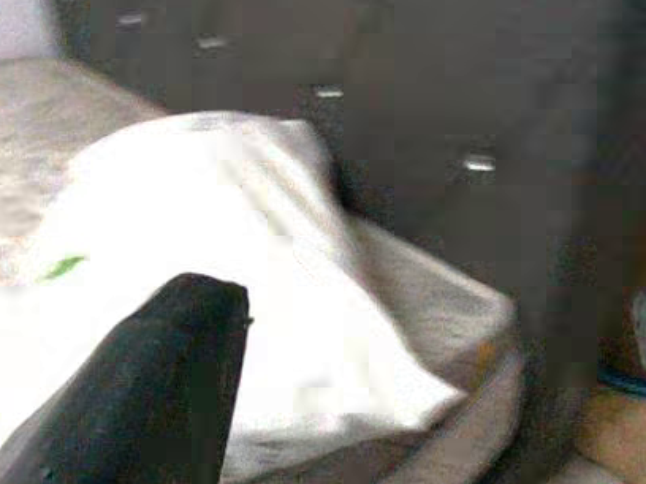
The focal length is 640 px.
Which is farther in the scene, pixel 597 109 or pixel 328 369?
pixel 597 109

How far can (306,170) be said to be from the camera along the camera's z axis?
0.716 meters

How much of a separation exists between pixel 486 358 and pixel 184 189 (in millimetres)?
359

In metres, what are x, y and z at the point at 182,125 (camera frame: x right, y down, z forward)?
(-0.166, -0.138, 0.795)

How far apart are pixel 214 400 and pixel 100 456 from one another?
0.096 ft

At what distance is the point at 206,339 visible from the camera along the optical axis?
0.084 m

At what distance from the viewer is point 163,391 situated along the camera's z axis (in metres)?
0.071

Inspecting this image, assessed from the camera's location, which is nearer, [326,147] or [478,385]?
[478,385]

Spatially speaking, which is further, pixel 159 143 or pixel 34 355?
pixel 159 143

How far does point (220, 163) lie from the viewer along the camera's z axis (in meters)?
0.683

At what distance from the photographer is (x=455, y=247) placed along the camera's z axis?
2.609ft

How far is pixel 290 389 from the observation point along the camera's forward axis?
0.479 m

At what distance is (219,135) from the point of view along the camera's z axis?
747mm

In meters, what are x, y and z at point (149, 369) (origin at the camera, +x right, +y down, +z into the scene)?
(-0.019, 0.014, 0.072)

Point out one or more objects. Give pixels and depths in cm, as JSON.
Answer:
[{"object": "pillow", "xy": [295, 309], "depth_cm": 51.2}]

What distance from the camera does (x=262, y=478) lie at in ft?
1.710

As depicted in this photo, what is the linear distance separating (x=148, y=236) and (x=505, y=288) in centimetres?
41.1

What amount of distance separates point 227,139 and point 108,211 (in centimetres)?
16.6
